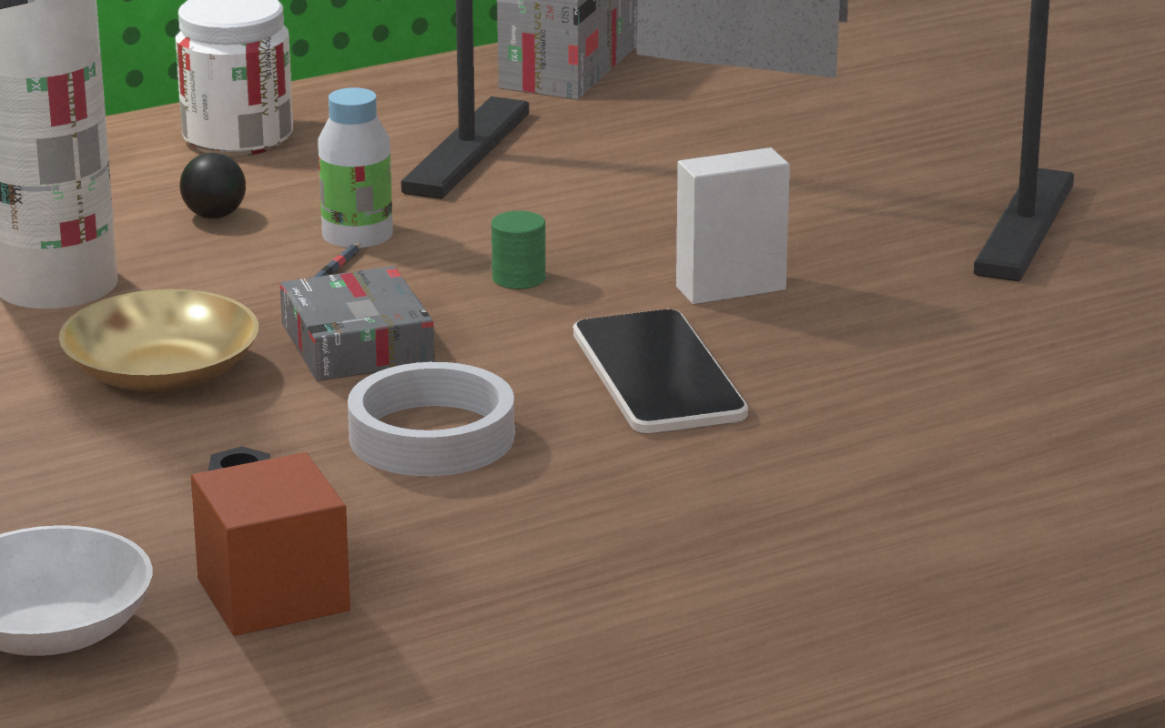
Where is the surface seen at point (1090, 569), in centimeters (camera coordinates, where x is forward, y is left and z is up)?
(156.6, -26.2, -10.6)

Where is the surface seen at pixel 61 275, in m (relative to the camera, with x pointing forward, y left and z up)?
(1.843, 0.317, 0.054)

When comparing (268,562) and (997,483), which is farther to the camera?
(997,483)

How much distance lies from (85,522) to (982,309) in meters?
0.571

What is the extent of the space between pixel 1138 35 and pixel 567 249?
577 mm

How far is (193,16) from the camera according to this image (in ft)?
6.682

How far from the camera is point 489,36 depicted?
105.24 inches

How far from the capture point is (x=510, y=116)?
6.894ft

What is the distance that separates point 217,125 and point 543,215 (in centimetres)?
24.3

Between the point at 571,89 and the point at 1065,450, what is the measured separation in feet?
1.974

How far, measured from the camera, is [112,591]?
5.024 feet

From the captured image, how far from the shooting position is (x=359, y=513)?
5.315 ft

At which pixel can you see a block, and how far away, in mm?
[270,542], 1494 mm

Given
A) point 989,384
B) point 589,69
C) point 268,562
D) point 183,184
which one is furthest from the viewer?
point 589,69

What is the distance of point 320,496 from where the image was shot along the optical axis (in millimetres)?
1510

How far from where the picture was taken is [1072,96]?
2.165 metres

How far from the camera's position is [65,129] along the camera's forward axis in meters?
1.804

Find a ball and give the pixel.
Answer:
(212,185)

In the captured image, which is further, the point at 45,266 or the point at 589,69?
the point at 589,69
